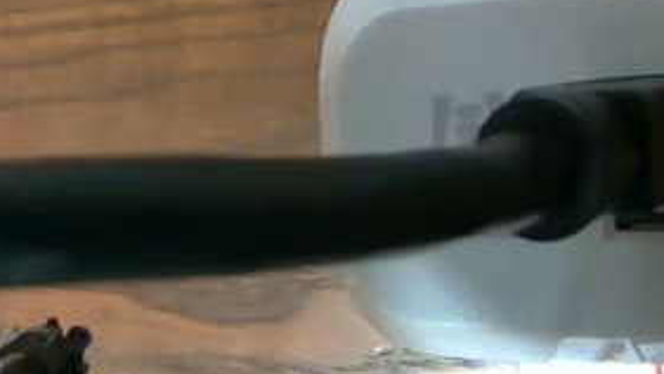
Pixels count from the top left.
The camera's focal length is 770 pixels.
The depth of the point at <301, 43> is 16.3 cm.
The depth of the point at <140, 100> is 18.9 cm.
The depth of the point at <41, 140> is 20.9 cm.
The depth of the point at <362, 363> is 17.0 cm.
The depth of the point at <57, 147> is 20.6 cm.
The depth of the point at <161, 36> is 18.2 cm.
